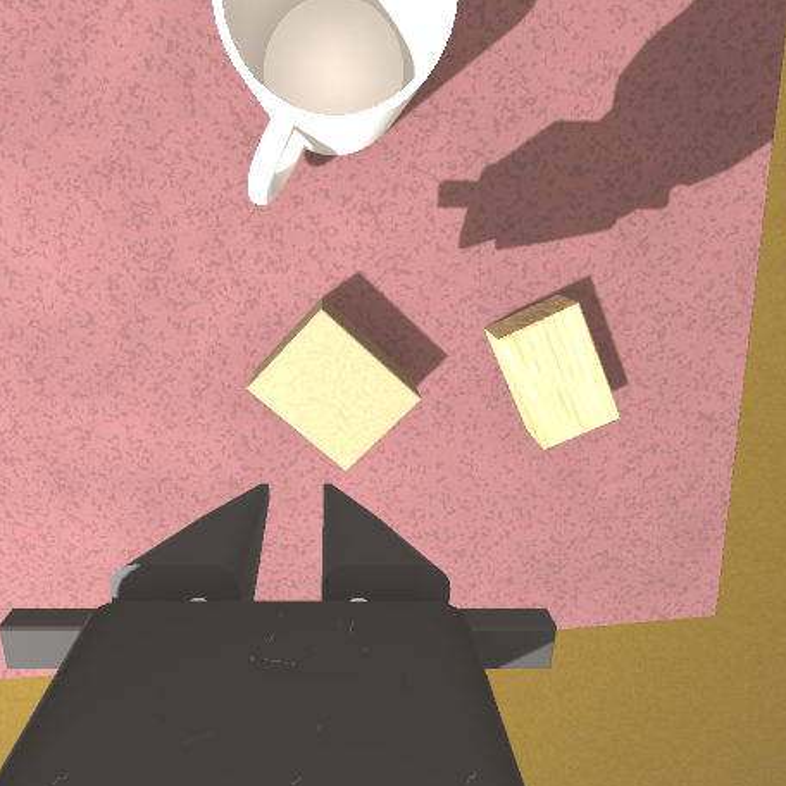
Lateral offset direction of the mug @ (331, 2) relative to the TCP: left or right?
Right
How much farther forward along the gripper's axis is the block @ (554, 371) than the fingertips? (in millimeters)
130 mm
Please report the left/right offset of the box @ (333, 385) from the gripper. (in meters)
Right 0.014 m
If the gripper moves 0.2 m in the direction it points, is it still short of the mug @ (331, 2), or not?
No
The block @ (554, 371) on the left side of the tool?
No
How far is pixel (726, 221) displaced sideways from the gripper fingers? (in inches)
Right 10.0 in
